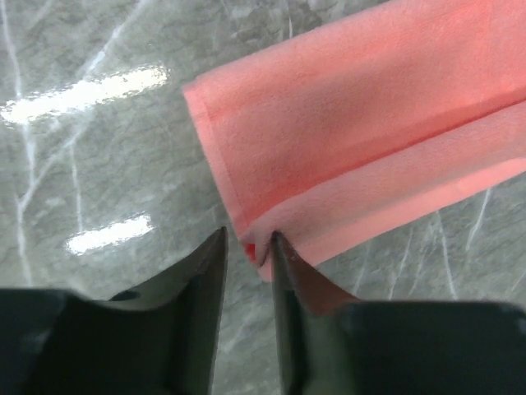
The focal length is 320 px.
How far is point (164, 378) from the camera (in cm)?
6.6
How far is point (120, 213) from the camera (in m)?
0.177
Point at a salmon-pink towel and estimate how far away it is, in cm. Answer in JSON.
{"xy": [367, 123], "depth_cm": 16.8}
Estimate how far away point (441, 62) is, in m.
0.167
